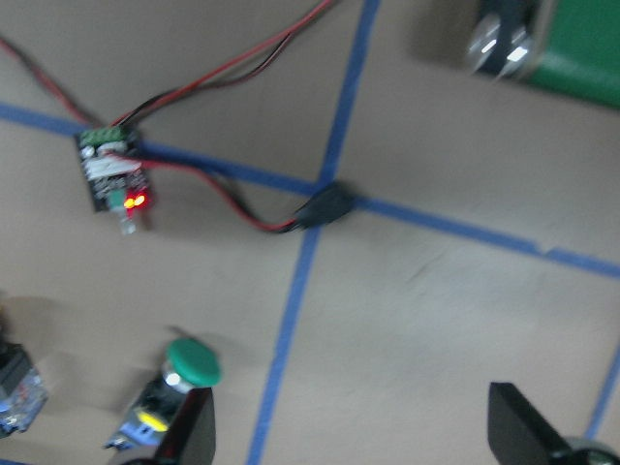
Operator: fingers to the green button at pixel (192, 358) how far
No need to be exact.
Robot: 15 centimeters
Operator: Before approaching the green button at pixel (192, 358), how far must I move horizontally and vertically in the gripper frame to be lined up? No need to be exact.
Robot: left by 9 centimeters, then down by 3 centimeters
